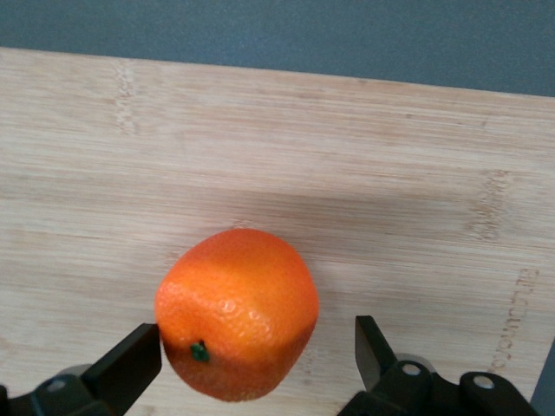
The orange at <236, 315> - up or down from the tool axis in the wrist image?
up
